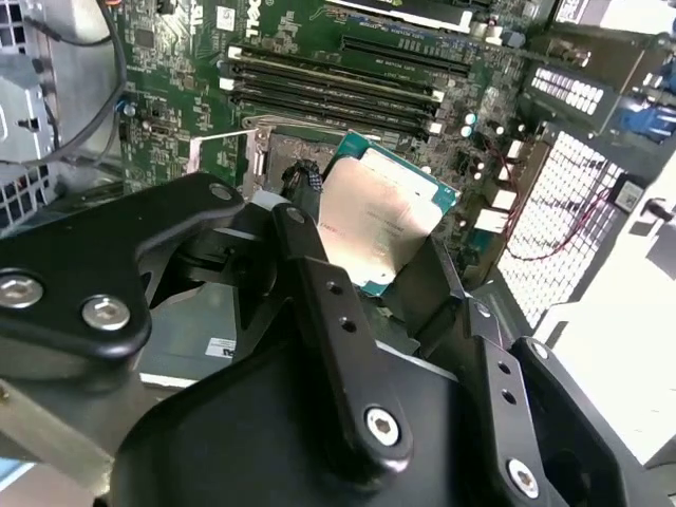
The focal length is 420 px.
Query: the depth at the spot at column 575, row 260?
Result: 23 cm, roughly.
Query: how far between the spot at column 186, row 454 and the spot at column 448, row 316
Result: approx 9 cm
Query: Estimate the distance from the camera to the spot at column 190, row 85.
Result: Depth: 30 cm.
Query: Depth to the spot at column 186, row 454, please.
Result: Its depth is about 5 cm.
Query: Give the depth of the spot at column 221, row 81 relative to the camera.
Result: Estimated at 28 cm.
Query: 15 cm: is the spot at column 515, row 108 farther than that from the camera?
Result: yes
